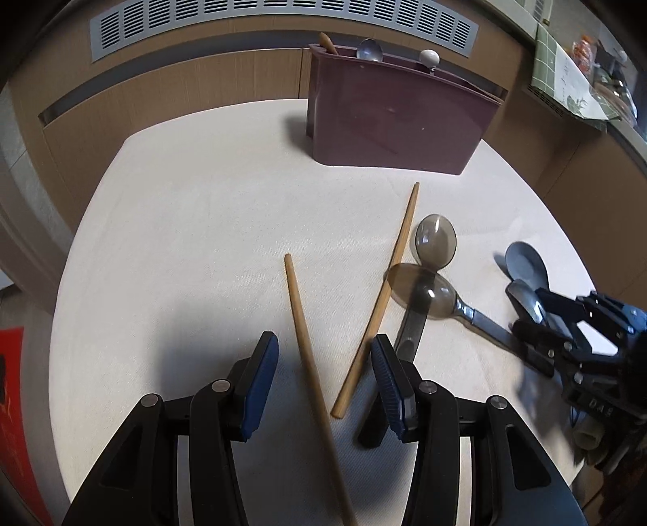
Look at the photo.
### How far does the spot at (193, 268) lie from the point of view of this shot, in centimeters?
14.1 centimeters

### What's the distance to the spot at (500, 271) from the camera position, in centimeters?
17.0 centimeters

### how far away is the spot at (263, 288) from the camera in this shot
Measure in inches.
5.5 inches

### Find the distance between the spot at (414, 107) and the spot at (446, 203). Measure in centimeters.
9.3 centimeters

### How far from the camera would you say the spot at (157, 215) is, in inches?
6.4 inches

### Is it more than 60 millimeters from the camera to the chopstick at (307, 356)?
Yes

